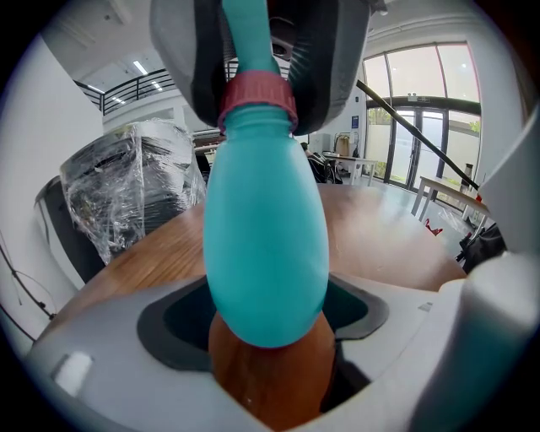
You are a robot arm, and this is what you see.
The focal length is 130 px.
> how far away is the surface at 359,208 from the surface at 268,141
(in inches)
12.1
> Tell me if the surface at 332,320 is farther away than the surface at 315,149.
No.
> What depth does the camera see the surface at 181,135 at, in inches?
16.4
